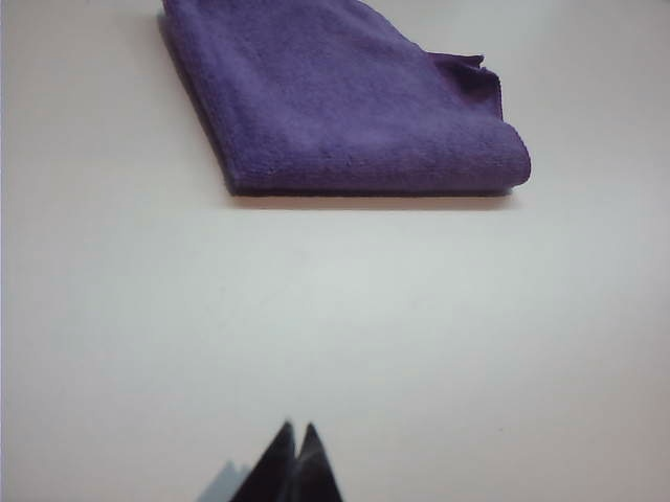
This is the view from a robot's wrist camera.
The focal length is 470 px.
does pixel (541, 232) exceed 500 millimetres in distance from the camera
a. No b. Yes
a.
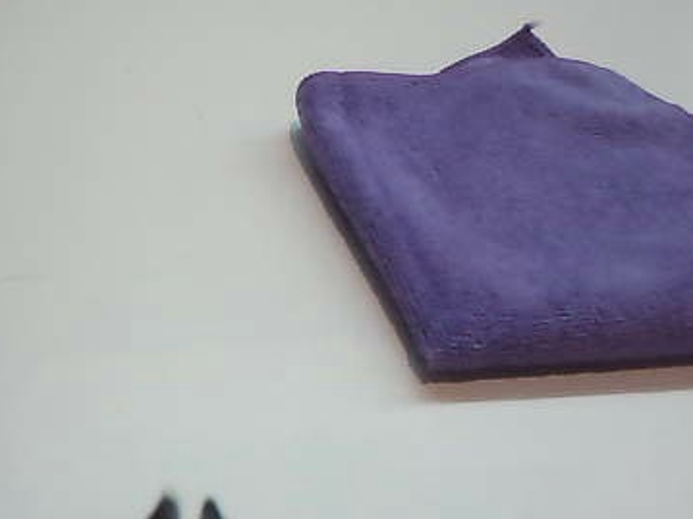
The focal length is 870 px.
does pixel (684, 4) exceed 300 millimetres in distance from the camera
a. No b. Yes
b.
